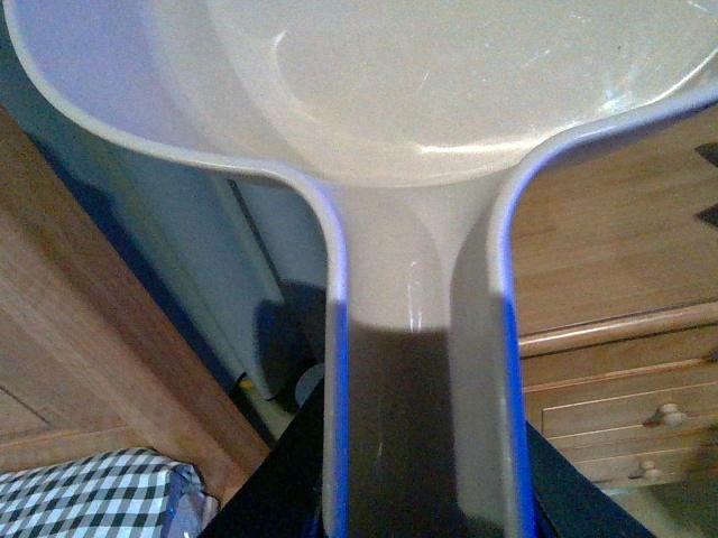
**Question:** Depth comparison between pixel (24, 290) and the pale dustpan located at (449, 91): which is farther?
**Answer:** pixel (24, 290)

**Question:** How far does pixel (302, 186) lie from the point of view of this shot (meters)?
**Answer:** 0.079 meters

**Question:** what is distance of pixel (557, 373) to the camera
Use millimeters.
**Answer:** 462 millimeters

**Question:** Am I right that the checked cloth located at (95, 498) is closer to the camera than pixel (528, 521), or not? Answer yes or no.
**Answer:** no

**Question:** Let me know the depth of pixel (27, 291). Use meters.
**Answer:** 0.315 meters

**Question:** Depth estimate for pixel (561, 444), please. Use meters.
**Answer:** 0.561 meters

